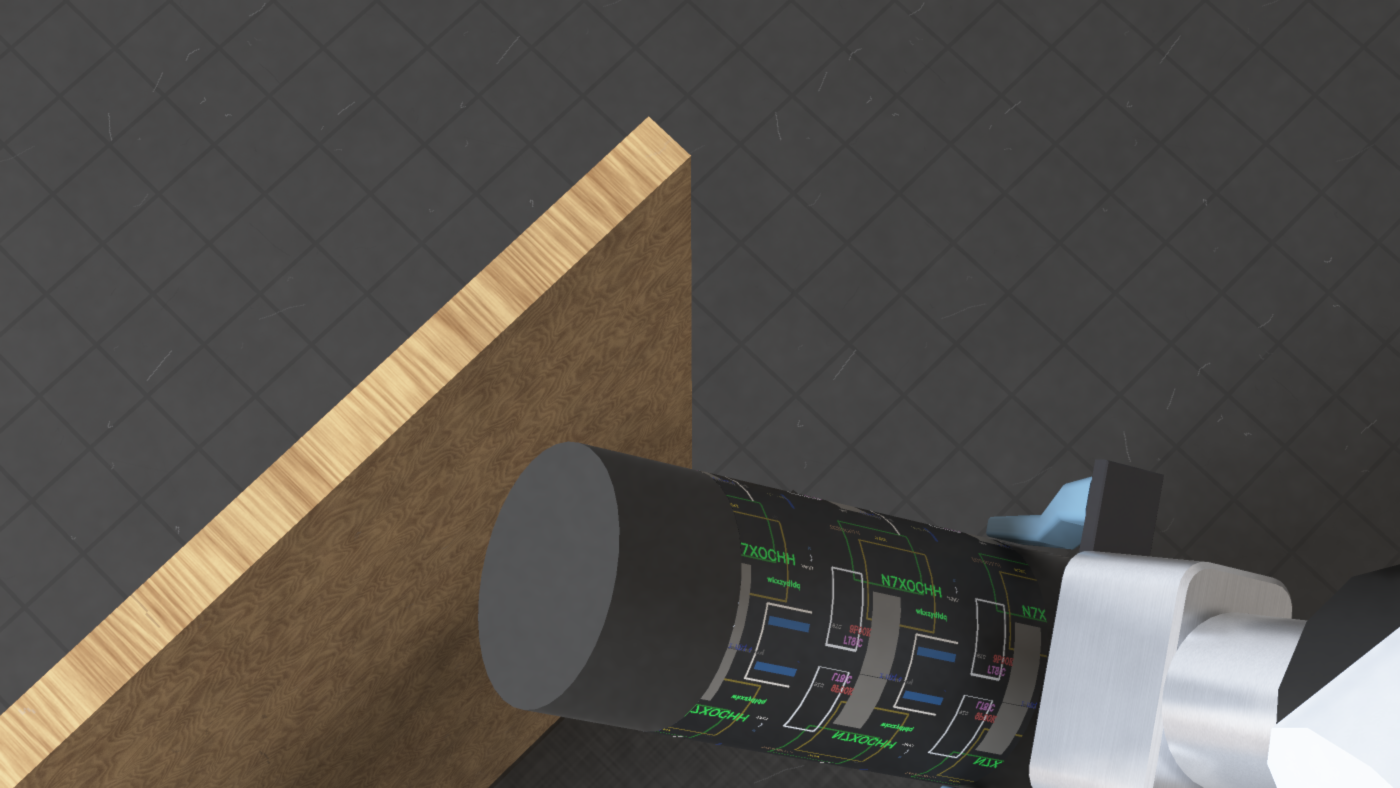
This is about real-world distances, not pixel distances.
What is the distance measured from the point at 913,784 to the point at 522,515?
1.136ft

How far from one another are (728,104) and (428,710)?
3.369 ft

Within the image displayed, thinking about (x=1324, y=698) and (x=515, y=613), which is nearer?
(x=1324, y=698)

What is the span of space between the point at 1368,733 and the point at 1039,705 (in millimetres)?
220

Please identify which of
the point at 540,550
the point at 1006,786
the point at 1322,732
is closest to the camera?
the point at 1322,732

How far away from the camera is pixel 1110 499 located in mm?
842

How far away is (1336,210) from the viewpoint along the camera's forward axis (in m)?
2.214

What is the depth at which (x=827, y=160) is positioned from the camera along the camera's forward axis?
2.226 m

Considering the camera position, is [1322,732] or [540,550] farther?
[540,550]

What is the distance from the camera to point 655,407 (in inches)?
47.21

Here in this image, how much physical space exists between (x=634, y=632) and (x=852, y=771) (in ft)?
1.189

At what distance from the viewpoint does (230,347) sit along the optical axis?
218.1cm

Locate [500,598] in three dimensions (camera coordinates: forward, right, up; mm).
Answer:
(836, -57, -58)

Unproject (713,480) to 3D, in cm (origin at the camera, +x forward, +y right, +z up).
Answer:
(82.9, 0.4, -2.4)

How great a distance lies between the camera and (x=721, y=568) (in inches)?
31.64

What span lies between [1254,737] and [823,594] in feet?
0.434

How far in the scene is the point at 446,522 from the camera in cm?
107.9

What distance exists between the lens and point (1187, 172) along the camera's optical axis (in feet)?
7.294

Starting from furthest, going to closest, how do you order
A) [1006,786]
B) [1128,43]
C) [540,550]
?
[1128,43], [1006,786], [540,550]

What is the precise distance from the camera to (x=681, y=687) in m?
0.806

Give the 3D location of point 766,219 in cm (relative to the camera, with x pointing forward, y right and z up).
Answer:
(221.1, 5.0, 13.2)

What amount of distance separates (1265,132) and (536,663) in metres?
1.525
